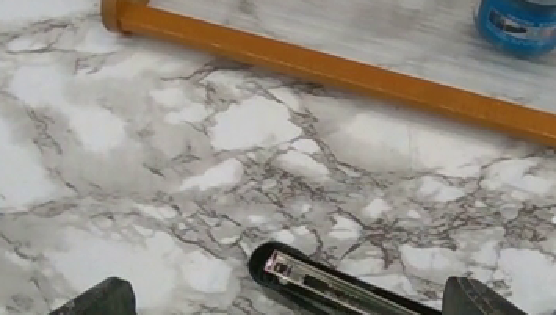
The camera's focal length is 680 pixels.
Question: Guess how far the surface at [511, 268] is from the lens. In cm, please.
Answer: 39.3 cm

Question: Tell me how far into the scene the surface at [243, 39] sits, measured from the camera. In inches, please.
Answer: 17.8 in

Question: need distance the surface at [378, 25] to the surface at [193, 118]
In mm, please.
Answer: 141 mm

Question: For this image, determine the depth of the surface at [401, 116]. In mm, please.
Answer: 445 mm

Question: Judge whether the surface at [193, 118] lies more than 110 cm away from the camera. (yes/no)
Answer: No

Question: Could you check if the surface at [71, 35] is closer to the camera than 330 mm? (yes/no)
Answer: No

